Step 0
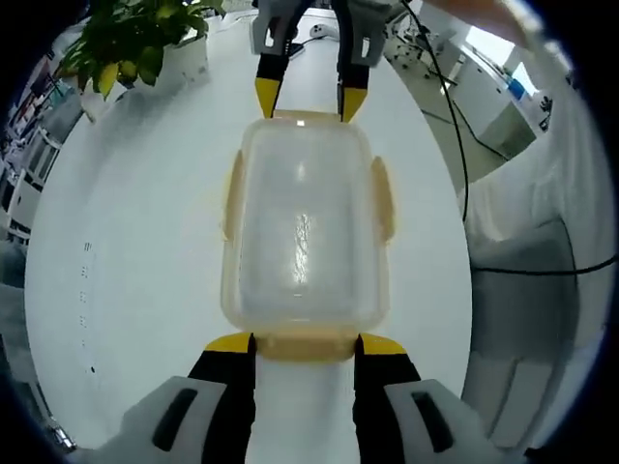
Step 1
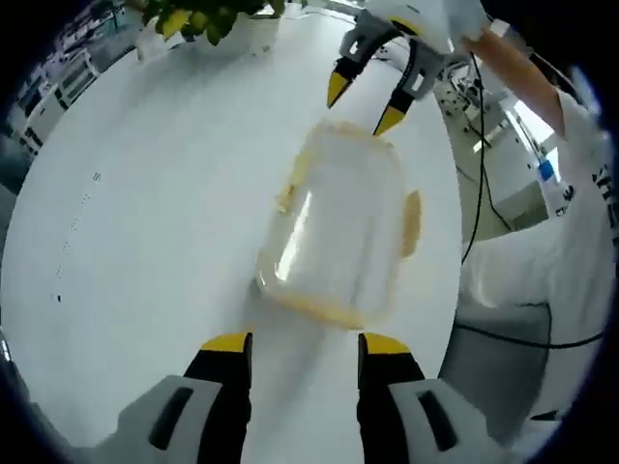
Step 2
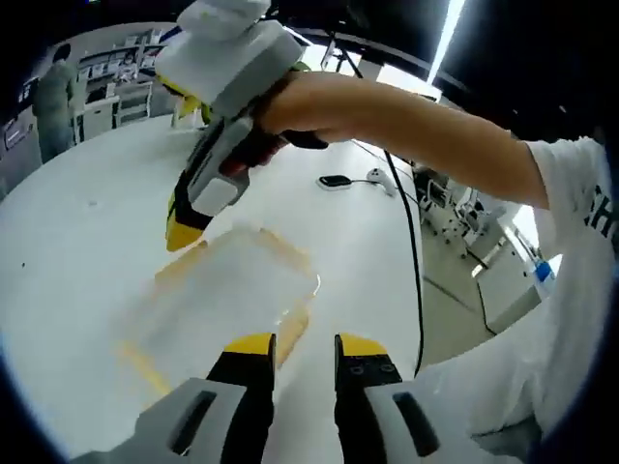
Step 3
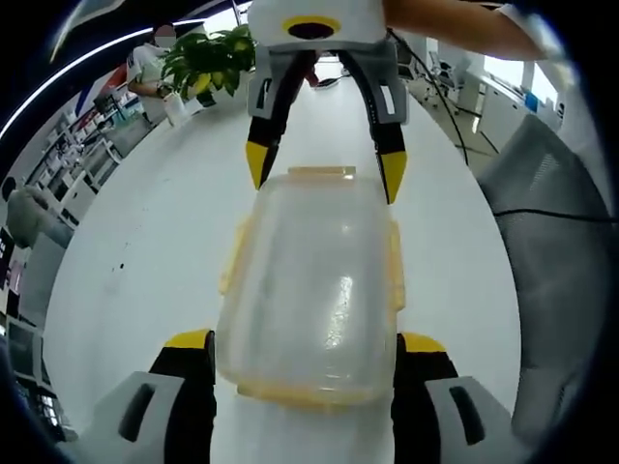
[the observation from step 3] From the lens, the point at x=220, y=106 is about 543 millimetres away.
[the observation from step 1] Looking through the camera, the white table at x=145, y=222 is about 188 millimetres away.
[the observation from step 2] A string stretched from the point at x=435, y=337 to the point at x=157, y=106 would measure 3858 millimetres.
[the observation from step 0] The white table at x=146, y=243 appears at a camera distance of 204 millimetres.
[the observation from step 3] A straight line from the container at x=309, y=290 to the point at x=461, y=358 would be 165 millimetres long.
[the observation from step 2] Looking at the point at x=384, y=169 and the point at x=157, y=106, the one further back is the point at x=157, y=106.
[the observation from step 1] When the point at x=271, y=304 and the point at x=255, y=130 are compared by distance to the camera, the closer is the point at x=271, y=304.
